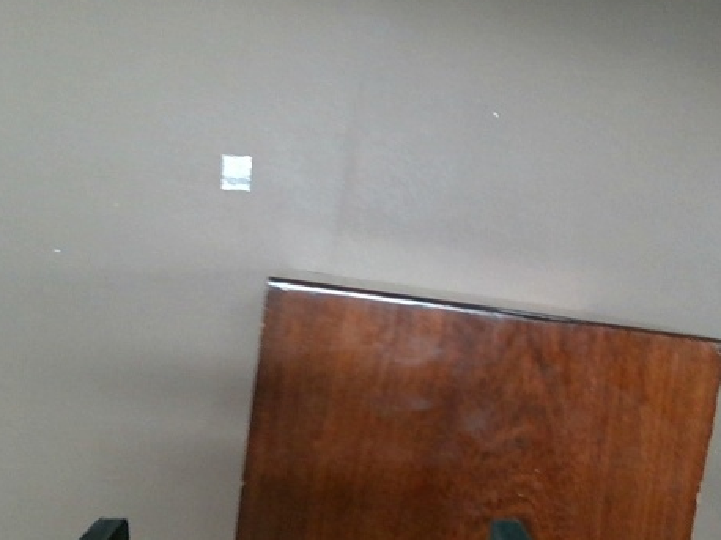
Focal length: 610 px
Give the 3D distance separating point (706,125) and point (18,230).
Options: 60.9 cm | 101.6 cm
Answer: 60.9 cm
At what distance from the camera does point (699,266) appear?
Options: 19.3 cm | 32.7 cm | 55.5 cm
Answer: 55.5 cm
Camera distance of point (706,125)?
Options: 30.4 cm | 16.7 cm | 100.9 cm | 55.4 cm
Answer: 55.4 cm
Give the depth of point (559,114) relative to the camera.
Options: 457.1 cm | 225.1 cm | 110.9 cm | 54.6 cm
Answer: 54.6 cm
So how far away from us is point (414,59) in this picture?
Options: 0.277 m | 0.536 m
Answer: 0.536 m
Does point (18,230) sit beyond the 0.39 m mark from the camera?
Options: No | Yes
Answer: Yes
